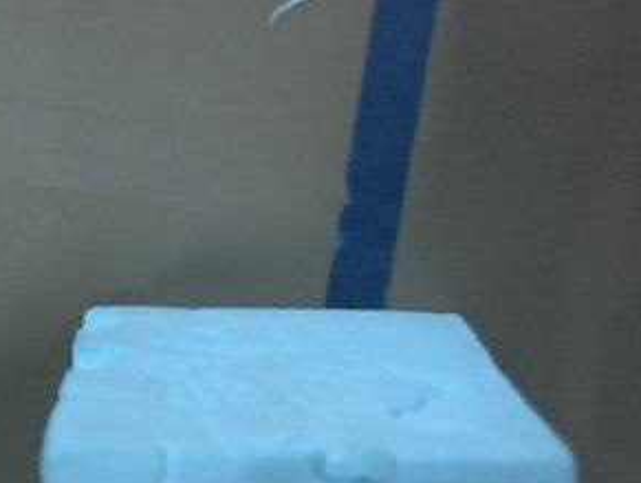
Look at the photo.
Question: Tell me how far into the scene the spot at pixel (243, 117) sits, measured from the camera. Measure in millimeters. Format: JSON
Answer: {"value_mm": 161}

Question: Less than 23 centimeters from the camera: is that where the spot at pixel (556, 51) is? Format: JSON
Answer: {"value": true}

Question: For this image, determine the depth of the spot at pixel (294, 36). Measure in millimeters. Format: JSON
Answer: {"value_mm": 159}

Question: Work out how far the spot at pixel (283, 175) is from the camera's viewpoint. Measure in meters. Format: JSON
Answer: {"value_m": 0.164}

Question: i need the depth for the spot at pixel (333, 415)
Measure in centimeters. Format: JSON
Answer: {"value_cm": 12.1}

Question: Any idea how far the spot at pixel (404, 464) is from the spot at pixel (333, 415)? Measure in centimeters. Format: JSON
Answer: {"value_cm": 1.2}

